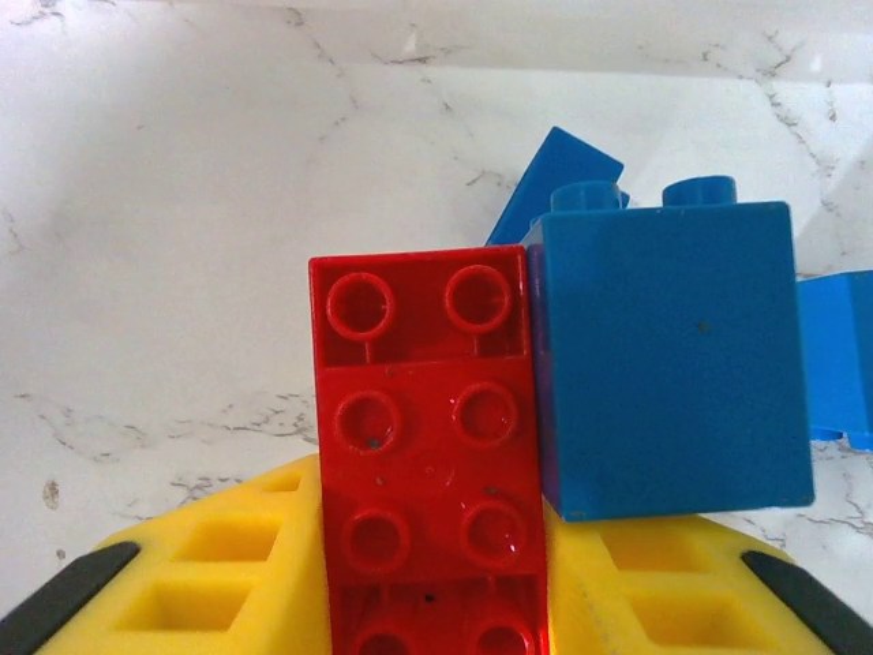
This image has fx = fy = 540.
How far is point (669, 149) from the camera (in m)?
0.16
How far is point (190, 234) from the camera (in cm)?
14.8
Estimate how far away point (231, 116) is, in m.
0.15
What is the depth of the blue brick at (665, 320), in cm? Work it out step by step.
Actual size: about 3.7 cm
Edges: (657, 207), (681, 512)
Size in the image = sqrt((681 - 657)^2 + (512 - 207)^2) = 306 px
Depth = focal length * actual size / size in the image = 540 * 3.7 / 306 = 6.5 cm
